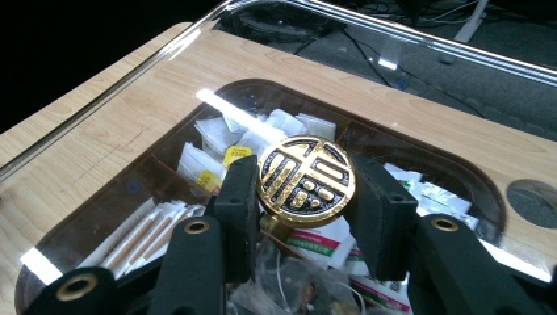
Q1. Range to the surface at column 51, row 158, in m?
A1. Approximately 0.328 meters.

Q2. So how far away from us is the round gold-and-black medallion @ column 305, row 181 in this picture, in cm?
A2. Close to 9.3 centimeters.

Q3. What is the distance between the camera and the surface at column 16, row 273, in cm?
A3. Somewhere near 24.8 centimeters.

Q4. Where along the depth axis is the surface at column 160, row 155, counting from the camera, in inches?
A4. Somewhere near 9.7 inches.

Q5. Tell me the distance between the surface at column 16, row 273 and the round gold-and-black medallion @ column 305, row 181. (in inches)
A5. It comes to 11.7 inches.

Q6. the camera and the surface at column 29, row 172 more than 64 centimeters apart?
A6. no

